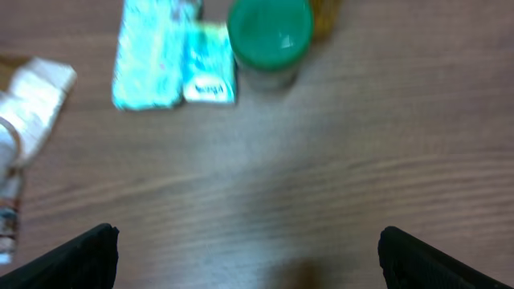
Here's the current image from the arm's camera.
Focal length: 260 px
Question: Does the jar at pixel [270, 23] appear on the left or right relative to the tool tip?
Answer: right

Question: How far from the tips of my gripper is the green packet? Give it in inches.
Answer: around 8 inches

Question: Range to the jar at pixel [270, 23]? Give it in inches.
Answer: around 8 inches

Question: In the image seen by the wrist camera, must the arm shift upward or downward to aim at the jar at pixel [270, 23]?
Answer: up

